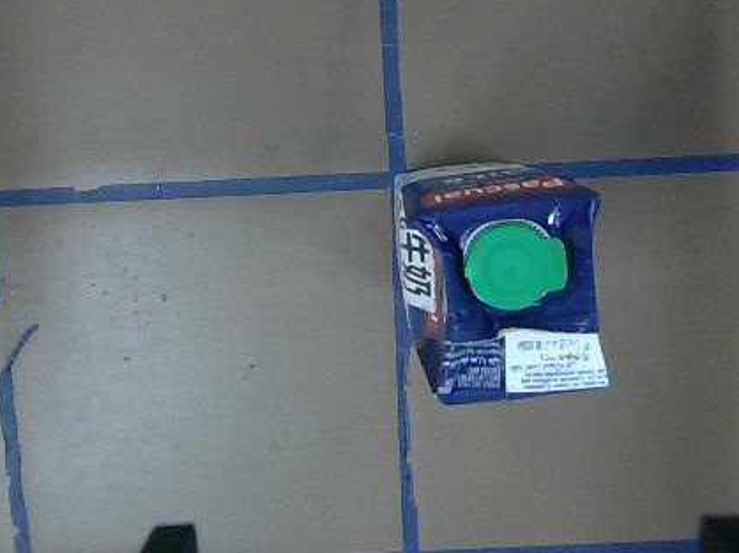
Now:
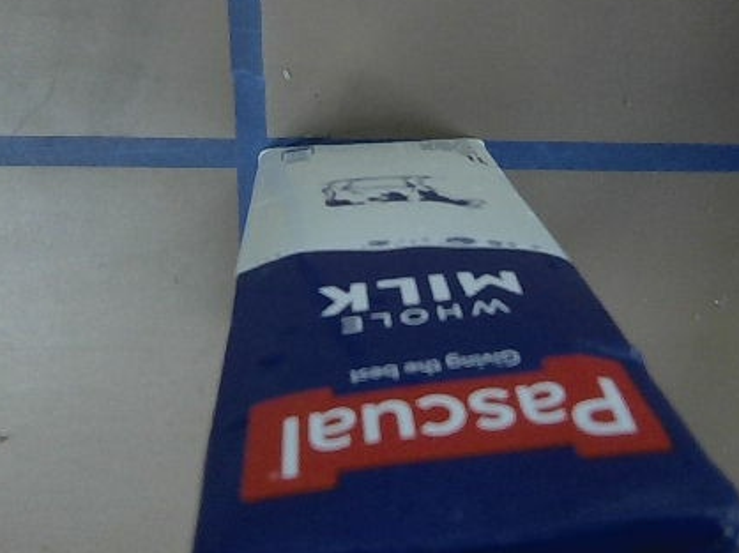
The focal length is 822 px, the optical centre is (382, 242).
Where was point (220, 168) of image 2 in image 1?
[380, 189]
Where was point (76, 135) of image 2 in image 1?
[302, 174]
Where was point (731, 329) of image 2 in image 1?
[698, 275]
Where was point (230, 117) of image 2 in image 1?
[385, 159]
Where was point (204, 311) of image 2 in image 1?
[372, 277]
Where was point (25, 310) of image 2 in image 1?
[269, 281]
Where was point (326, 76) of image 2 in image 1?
[437, 133]
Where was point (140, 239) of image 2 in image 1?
[336, 233]
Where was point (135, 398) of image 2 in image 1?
[331, 336]
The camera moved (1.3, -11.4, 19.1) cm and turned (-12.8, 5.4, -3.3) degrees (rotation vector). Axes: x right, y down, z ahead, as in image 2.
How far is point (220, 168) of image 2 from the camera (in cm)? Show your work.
Match in image 1: (380, 189)
Lens distortion: small
With the camera's turn undone = (380, 189) rotated by (12.8, -5.4, 3.3) degrees = (309, -4)
Shift in y = -4 − 168 = -172 px
Pixels from centre = -4 − 242 = -246 px
Depth = (focal length × move down − pixels from centre × move ahead) / shift = (822 × (-11.4) − (-246) × 19.1) / (-172) = (-9370.8 − (-4698.6)) / (-172) = -4672.2 / (-172) = 27.2 cm
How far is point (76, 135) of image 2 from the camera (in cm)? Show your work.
Match in image 1: (302, 174)
Lens distortion: small
With the camera's turn undone = (302, 174) rotated by (12.8, -5.4, 3.3) degrees = (227, -27)
Shift in y = -27 − 135 = -162 px
Pixels from centre = -27 − 242 = -269 px
Depth = (focal length × move down − pixels from centre × move ahead) / shift = (822 × (-11.4) − (-269) × 19.1) / (-162) = (-9370.8 − (-5137.9)) / (-162) = -4232.9 / (-162) = 26.1 cm
